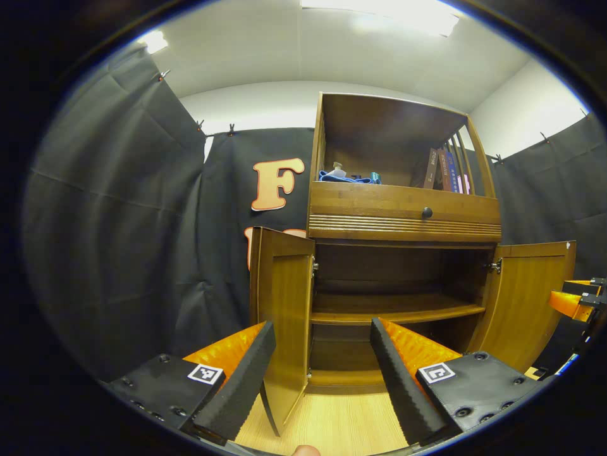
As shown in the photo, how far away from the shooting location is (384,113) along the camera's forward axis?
2.081 ft

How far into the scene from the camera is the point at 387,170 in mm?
870

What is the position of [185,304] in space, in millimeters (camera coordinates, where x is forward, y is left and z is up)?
(799, 584, -412)

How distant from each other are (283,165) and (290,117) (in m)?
0.497

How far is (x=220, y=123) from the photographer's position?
123.1 cm

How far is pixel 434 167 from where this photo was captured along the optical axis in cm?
65.0

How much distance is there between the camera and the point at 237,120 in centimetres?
126.9

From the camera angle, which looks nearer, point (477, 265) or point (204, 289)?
point (477, 265)

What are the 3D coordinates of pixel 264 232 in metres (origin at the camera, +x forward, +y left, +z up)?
(0.211, 0.041, -0.005)

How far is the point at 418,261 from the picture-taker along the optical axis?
776mm

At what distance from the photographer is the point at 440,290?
0.698m

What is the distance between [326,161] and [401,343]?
938 mm

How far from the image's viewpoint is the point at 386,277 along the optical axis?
797 mm

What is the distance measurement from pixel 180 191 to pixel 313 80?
85.07 inches

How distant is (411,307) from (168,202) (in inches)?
43.50

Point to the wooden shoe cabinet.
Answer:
(404, 218)

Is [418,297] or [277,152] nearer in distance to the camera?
[418,297]
